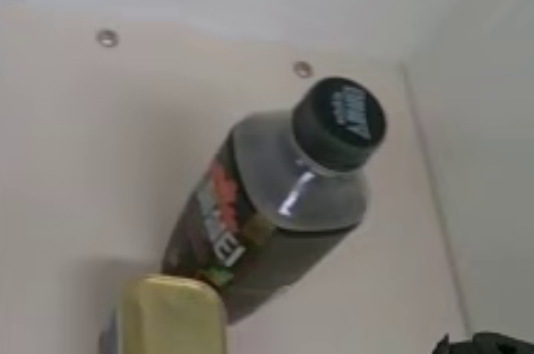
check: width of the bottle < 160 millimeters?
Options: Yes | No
Yes
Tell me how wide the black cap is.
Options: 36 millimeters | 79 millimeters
36 millimeters
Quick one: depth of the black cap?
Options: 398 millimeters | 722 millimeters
398 millimeters
